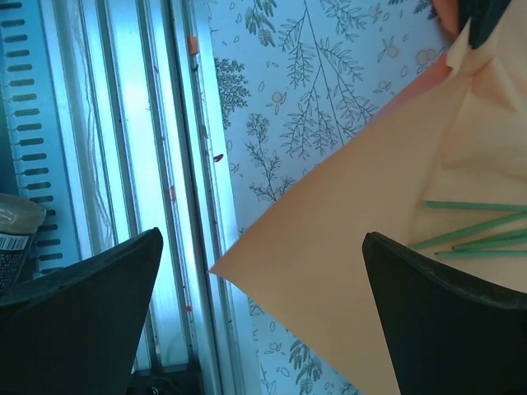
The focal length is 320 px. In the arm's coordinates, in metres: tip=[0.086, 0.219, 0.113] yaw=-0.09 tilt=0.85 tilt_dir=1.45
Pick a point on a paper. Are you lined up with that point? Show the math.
Paper: pixel (453, 143)
Where the gripper would land, going straight down: (258, 217)
Offset right in the image ≈ 0.152 m
Offset up in the image ≈ 0.058 m
Image right, in the arm's axes = (cos(yaw), sin(yaw)) = (cos(-0.09), sin(-0.09)) = (0.996, -0.090)
Image up, in the arm's axes = (-sin(yaw), cos(yaw)) = (0.090, 0.996)
Move = offset right × image right + offset up × image up = 0.152 × (0.996, -0.090) + 0.058 × (0.090, 0.996) = (0.157, 0.044) m
New position = tip + move = (0.086, 0.219) + (0.157, 0.044) = (0.243, 0.263) m
Distance to move = √(0.157² + 0.044²) = 0.163 m
Lined up (within 0.02 m)? 0.163 ≥ 0.02, so no
